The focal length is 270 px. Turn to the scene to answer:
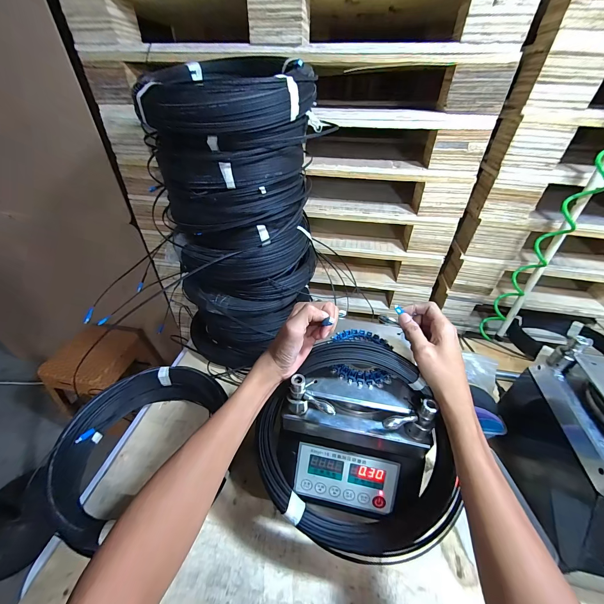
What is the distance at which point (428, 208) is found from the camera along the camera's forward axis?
2.492 ft

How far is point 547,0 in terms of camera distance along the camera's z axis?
0.566m

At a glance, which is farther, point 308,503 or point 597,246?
point 597,246

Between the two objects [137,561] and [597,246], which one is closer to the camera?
[137,561]

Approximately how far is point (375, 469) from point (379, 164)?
721 mm

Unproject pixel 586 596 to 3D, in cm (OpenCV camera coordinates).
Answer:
(44.8, 46.4, 42.6)

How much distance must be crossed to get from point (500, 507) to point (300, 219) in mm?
597

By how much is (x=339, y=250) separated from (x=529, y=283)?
54.2 centimetres

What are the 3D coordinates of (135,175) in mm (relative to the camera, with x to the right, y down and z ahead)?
(-545, -413, 887)

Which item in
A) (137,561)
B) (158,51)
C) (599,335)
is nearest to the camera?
(137,561)

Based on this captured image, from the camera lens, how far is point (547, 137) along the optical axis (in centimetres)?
61.1

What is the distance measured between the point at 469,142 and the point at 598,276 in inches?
22.58

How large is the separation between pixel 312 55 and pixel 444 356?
69.6cm

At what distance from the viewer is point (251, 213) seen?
538 millimetres

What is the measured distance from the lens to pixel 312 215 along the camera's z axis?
80.3 centimetres

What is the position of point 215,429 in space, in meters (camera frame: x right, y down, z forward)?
(-0.099, 0.146, 0.312)

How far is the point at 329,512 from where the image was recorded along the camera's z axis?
0.418 metres

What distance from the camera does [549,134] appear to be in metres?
0.606

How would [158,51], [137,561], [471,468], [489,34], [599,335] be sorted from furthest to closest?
[599,335] → [158,51] → [489,34] → [471,468] → [137,561]

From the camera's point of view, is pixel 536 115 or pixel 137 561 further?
pixel 536 115

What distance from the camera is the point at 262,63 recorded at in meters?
0.627

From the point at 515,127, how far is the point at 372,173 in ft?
1.077

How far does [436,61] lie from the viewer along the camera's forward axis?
22.65 inches
